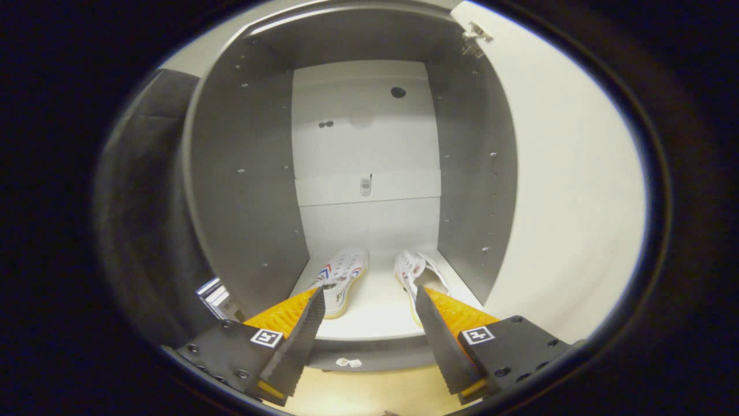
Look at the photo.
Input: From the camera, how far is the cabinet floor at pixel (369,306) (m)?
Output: 0.291 metres
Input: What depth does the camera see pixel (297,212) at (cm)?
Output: 42.9 centimetres
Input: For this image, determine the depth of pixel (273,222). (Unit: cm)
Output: 30.9 centimetres
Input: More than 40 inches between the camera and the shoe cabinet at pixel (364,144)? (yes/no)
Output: no
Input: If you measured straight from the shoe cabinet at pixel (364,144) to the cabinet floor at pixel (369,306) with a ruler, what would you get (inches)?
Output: 15.3 inches
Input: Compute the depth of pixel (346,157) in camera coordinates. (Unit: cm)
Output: 42.1 centimetres
